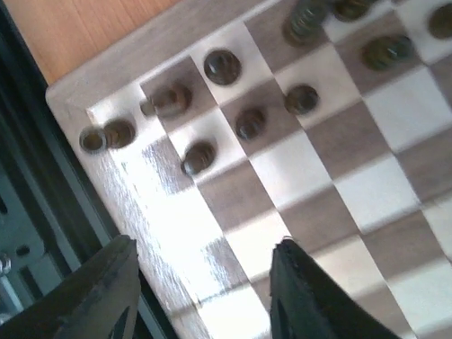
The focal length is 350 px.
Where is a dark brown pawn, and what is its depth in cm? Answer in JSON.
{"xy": [303, 99], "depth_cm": 14.4}
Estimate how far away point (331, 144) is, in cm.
16.9
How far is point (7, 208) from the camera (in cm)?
22.6
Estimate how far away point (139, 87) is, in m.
0.183
